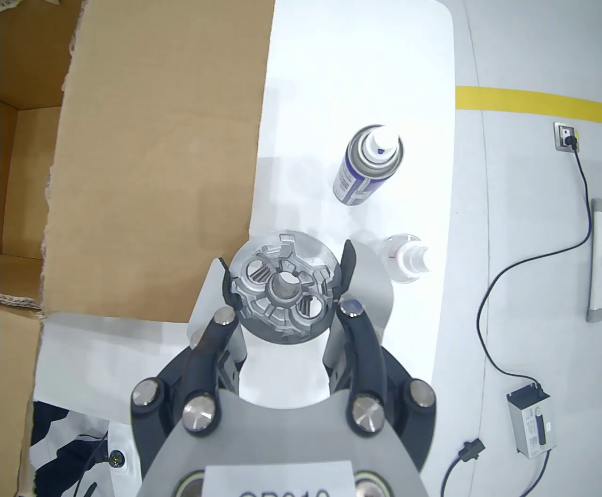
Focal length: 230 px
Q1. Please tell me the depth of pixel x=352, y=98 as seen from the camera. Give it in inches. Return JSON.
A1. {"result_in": 10.4}

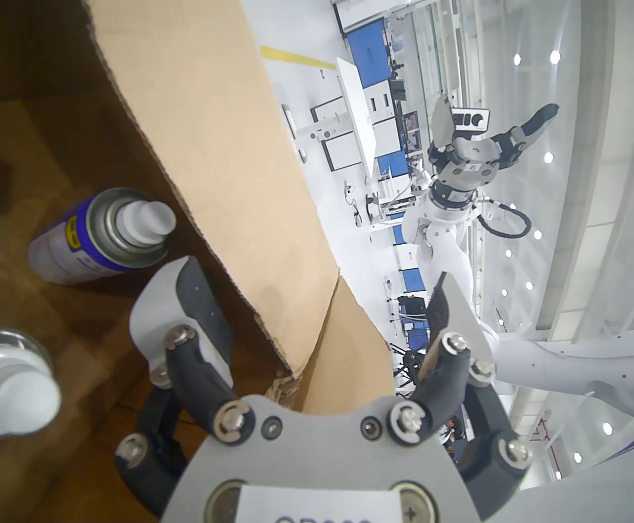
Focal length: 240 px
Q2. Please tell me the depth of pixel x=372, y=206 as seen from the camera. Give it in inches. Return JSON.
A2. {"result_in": 183.4}

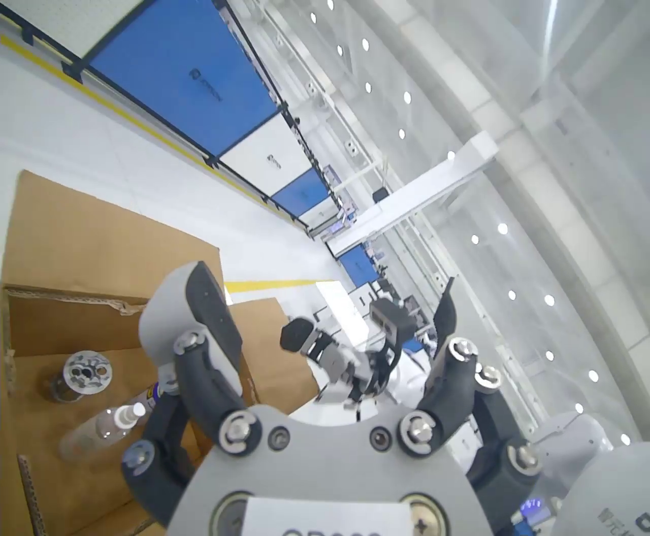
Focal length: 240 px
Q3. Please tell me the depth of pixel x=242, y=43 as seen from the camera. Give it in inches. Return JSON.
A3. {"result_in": 77.6}

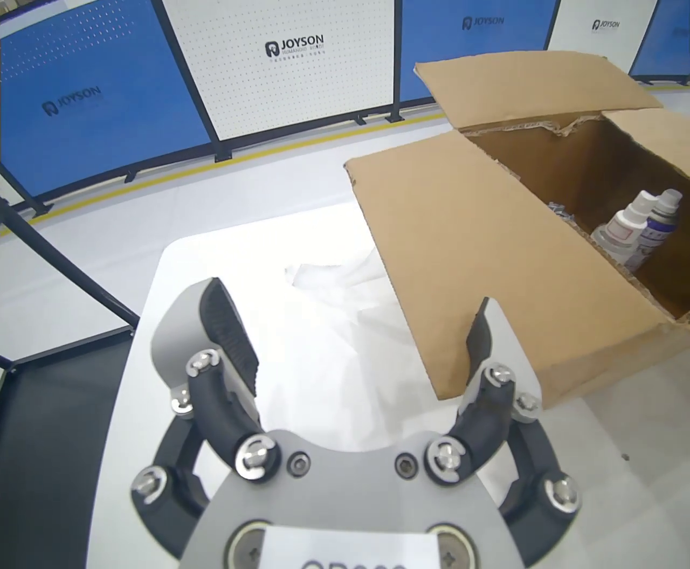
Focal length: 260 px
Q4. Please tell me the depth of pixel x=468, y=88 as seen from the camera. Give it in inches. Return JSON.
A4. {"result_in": 10.9}

